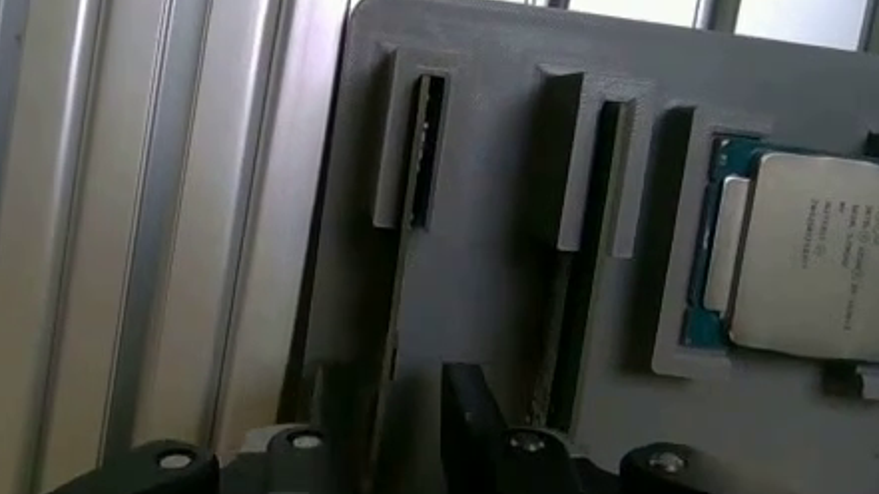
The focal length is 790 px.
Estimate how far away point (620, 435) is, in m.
0.180
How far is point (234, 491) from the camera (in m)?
0.108
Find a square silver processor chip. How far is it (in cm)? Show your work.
Position in the image: (826, 271)
Opposite edges: (810, 356), (846, 160)
Size in pixels = √((846 − 810)² + (356 − 160)²) = 199 px
Actual size ≈ 4.2 cm
Distance = focal length × actual size / size in pixels = 790 × 4.2 / 199 = 16.7 cm
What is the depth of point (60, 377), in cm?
18.2
